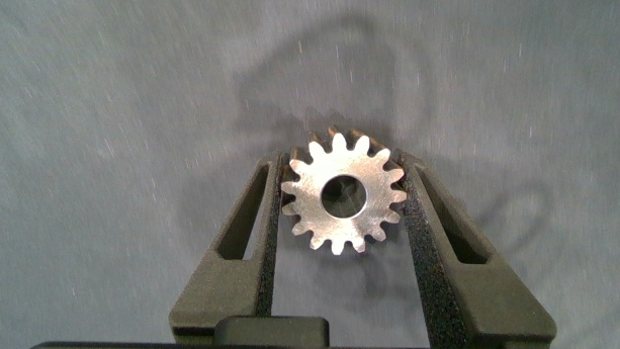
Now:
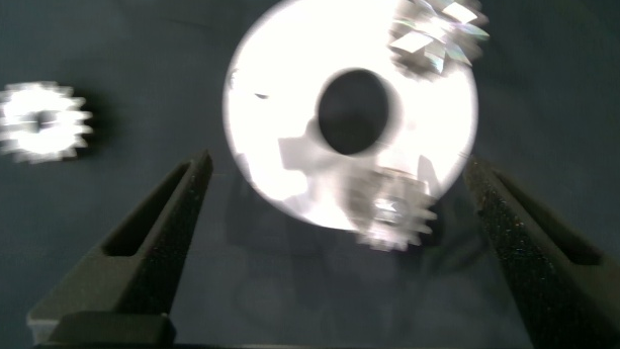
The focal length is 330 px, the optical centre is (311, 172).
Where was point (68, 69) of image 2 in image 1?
out of view
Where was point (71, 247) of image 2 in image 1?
out of view
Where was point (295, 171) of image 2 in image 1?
out of view
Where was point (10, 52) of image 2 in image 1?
out of view
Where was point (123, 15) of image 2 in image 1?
out of view
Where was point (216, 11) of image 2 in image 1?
out of view
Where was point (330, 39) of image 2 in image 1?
out of view
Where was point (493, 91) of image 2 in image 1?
out of view
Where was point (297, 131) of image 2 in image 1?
out of view
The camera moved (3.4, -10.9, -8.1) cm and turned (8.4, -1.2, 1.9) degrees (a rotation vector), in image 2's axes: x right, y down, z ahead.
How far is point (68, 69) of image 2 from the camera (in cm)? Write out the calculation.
In image 1: out of view, so can't triangulate
Depth ~ 18.6 cm
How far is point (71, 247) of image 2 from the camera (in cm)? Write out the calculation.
In image 1: out of view, so can't triangulate
Depth ~ 19.8 cm
